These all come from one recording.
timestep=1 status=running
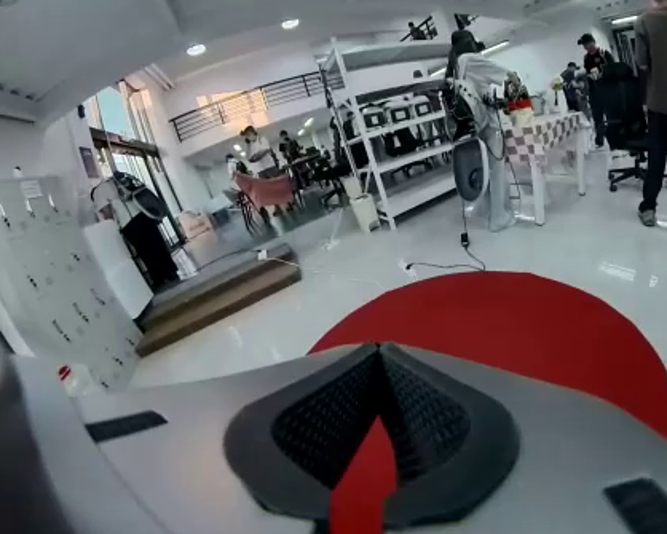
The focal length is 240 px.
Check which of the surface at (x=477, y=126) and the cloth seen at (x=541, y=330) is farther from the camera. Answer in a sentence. Seen from the camera, of the surface at (x=477, y=126) and the cloth seen at (x=541, y=330) the further one is the surface at (x=477, y=126).
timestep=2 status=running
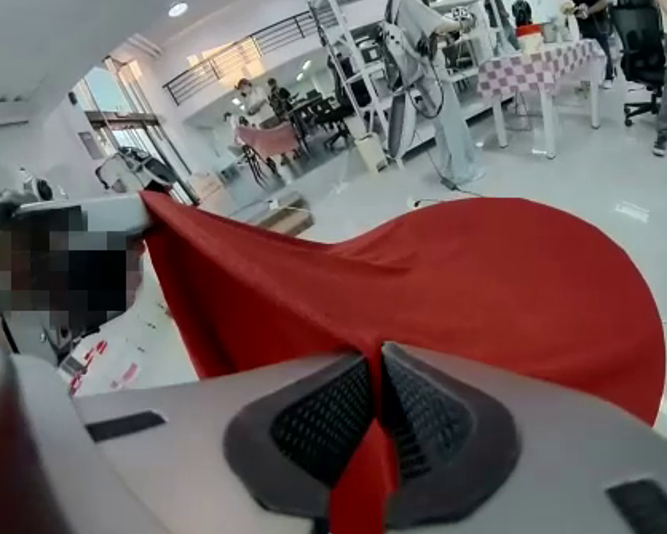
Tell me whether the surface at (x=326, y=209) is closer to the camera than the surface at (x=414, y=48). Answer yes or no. no
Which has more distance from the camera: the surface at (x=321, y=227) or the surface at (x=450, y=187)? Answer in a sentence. Comparing the surface at (x=450, y=187) with the surface at (x=321, y=227), the object at greater depth is the surface at (x=321, y=227).
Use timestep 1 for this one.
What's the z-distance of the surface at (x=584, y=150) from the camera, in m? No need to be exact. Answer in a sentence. The camera is separated from the surface at (x=584, y=150) by 1.1 meters.
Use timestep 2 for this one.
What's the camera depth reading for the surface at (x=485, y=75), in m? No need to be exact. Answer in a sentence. The surface at (x=485, y=75) appears at a camera distance of 1.2 meters.
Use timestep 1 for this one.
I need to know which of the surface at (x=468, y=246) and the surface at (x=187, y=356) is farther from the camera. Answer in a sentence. Of the two, the surface at (x=468, y=246) and the surface at (x=187, y=356), the farther is the surface at (x=187, y=356).
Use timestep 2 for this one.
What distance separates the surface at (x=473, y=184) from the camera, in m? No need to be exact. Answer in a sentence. Along the camera's viewing axis, the surface at (x=473, y=184) is 1.4 meters out.
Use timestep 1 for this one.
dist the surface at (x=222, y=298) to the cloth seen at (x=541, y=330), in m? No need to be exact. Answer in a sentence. The straight-line distance between the surface at (x=222, y=298) and the cloth seen at (x=541, y=330) is 2.4 meters.
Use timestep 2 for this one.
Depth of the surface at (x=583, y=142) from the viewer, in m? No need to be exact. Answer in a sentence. From the lens, the surface at (x=583, y=142) is about 1.0 meters away.
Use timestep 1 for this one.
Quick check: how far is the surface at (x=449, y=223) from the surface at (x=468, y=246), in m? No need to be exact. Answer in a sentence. The segment joining the surface at (x=449, y=223) and the surface at (x=468, y=246) has a length of 0.5 meters.
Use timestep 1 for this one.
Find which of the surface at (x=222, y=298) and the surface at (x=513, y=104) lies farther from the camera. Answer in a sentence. Between the surface at (x=222, y=298) and the surface at (x=513, y=104), the more distant from the lens is the surface at (x=222, y=298).
